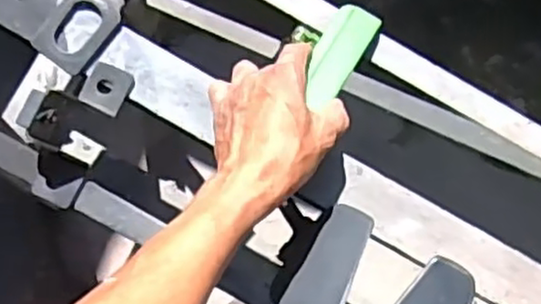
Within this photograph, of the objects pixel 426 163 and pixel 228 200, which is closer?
pixel 228 200

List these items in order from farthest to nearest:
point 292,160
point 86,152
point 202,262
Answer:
1. point 86,152
2. point 292,160
3. point 202,262

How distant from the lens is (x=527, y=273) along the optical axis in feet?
2.031

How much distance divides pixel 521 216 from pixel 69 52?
3.317 ft

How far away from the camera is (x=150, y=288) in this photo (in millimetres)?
425

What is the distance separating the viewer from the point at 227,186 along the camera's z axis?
49.2 centimetres

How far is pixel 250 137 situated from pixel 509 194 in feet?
3.218

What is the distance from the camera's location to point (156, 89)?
2.020ft

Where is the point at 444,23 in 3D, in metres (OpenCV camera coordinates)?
(0.367, -0.270, 1.511)

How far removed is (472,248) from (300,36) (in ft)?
0.788

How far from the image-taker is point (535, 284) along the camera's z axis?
0.618 metres

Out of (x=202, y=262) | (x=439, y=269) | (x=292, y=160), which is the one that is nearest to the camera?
(x=202, y=262)

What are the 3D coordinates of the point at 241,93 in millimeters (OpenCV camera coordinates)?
(-21, -44, 541)

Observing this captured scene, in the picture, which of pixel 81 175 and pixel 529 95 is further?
pixel 529 95

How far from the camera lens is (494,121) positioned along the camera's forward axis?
63.6cm

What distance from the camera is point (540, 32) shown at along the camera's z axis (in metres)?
1.529

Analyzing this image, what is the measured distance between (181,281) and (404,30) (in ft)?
3.912

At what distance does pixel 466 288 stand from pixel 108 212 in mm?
309

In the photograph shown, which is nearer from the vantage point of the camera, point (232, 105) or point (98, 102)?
point (232, 105)

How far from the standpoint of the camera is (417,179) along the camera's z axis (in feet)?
5.082

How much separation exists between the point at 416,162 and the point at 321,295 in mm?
1014

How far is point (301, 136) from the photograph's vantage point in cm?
51.8

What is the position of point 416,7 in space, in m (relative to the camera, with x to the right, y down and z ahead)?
(0.310, -0.305, 1.527)
